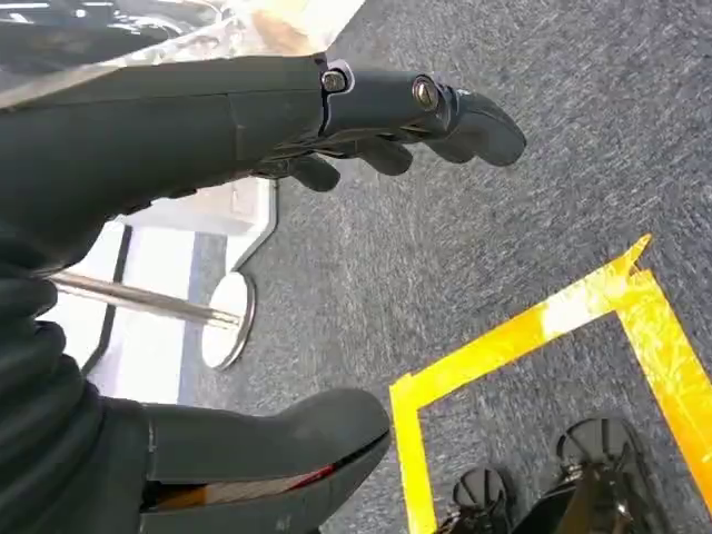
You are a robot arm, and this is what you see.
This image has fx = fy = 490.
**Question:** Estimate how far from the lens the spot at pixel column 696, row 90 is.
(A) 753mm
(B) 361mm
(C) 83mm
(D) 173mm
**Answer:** A

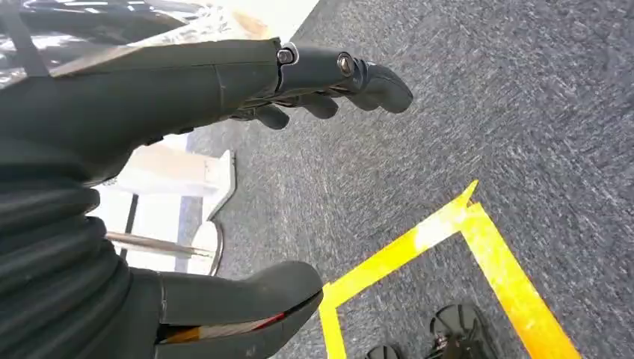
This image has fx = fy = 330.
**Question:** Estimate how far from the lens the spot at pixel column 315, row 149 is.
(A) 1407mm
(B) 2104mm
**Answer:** A

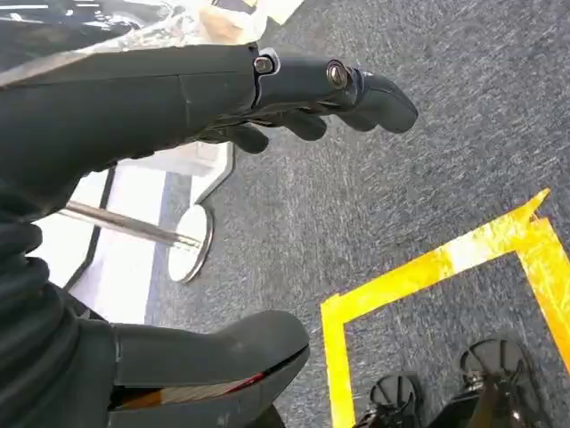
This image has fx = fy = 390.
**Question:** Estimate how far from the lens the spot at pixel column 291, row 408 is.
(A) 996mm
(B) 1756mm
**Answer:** A

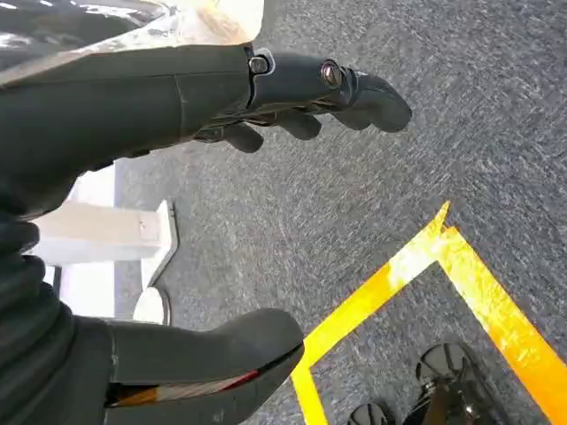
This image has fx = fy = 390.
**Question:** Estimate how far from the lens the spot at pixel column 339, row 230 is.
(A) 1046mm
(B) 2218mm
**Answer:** A

